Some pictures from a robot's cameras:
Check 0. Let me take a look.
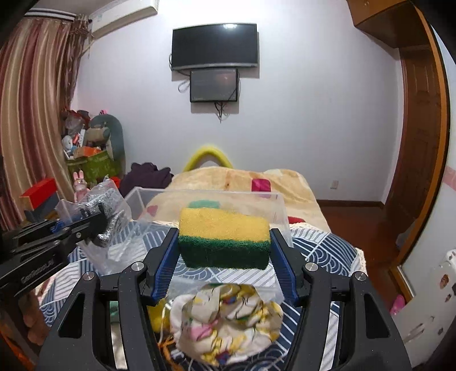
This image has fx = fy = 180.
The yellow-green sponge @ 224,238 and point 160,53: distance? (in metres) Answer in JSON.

{"result_m": 1.765}

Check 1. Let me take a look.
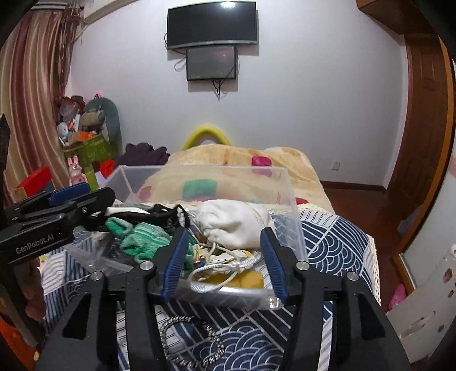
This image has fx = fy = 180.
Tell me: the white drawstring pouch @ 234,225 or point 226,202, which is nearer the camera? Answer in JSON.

{"result": "white drawstring pouch @ 234,225"}

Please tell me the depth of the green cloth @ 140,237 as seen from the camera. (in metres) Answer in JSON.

{"result_m": 0.129}

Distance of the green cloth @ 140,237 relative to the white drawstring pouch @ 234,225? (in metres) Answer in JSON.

{"result_m": 0.090}

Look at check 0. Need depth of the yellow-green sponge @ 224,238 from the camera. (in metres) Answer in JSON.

{"result_m": 0.106}

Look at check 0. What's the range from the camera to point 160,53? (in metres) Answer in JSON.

{"result_m": 1.180}

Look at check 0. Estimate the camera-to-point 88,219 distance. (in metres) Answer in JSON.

{"result_m": 0.129}

